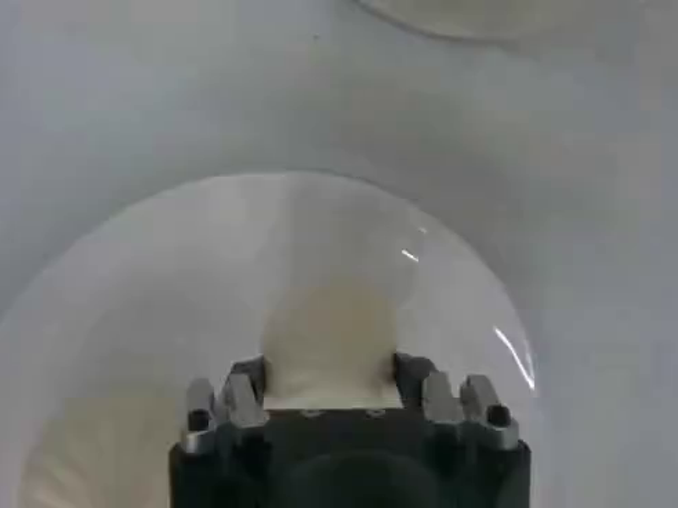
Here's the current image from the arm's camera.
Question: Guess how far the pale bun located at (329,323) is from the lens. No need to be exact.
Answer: 20 cm

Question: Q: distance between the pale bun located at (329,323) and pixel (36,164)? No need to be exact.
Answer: 17 cm

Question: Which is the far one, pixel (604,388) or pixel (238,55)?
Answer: pixel (604,388)

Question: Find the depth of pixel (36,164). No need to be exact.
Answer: 21 cm

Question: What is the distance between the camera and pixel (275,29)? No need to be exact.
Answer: 25 cm

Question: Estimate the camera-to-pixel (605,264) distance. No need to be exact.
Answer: 32 cm

